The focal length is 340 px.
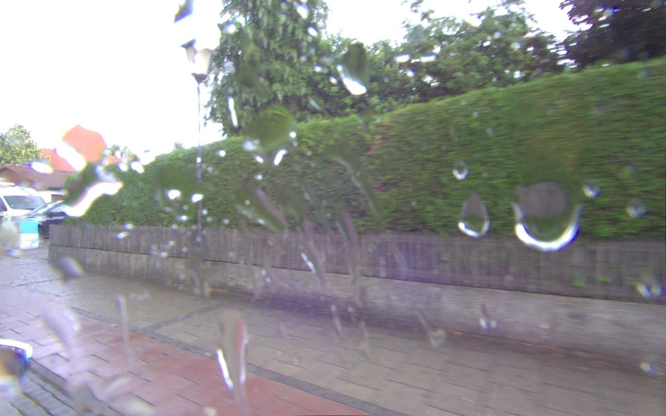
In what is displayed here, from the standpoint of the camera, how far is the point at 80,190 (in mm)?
9291

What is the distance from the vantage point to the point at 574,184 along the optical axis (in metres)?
3.13

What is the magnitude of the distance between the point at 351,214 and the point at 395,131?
115 cm

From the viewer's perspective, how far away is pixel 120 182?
7.84 metres

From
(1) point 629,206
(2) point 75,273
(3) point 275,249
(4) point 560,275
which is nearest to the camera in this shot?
(1) point 629,206

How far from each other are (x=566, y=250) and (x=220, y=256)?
16.4ft

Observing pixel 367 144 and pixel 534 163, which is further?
pixel 367 144

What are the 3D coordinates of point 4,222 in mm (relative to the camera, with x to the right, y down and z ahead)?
(-14360, 333, 14854)

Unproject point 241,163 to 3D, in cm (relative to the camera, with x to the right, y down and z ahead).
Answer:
(-149, -79, 553)

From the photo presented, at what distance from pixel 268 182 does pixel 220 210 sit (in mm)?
1256

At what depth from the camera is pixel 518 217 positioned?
344 cm

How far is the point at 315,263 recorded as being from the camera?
15.8ft

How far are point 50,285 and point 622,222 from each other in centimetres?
894

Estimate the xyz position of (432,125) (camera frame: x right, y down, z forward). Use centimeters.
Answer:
(112, -97, 386)

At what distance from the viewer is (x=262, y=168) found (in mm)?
5240

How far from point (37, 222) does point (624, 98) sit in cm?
1876

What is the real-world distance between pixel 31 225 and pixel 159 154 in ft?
37.0

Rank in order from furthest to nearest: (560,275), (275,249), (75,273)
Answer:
(75,273), (275,249), (560,275)

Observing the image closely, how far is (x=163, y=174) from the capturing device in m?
6.83

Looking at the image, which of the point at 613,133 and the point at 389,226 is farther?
the point at 389,226

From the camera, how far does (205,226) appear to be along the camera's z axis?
6.16 meters

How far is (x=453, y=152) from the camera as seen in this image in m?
3.71

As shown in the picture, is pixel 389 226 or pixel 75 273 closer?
pixel 389 226
